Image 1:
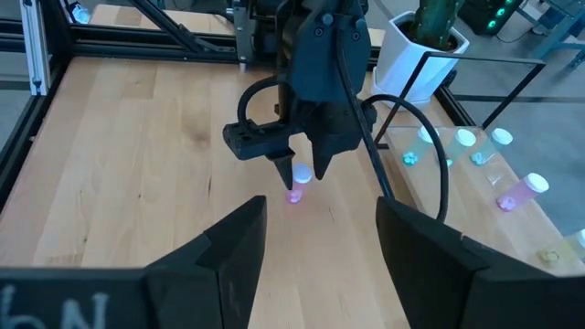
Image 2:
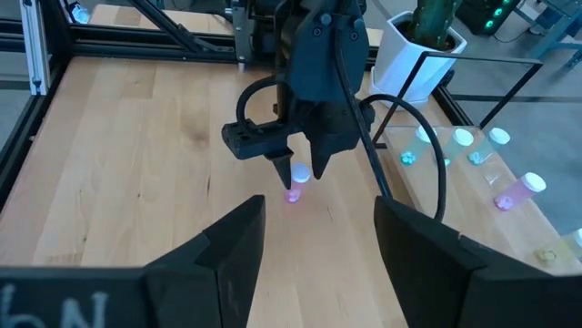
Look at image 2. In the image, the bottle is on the right.
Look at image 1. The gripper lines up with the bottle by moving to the right.
